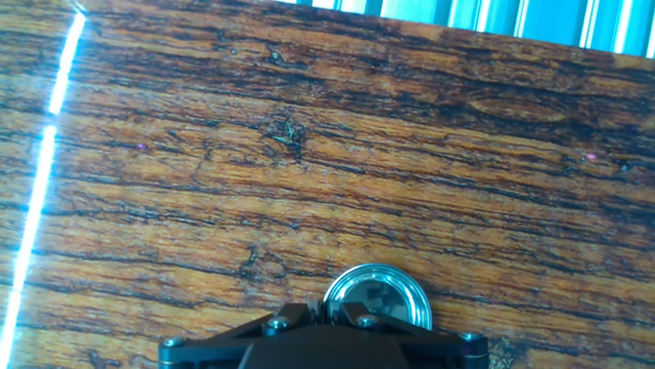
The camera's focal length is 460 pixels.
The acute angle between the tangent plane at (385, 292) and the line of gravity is 73°.
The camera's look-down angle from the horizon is 89°.
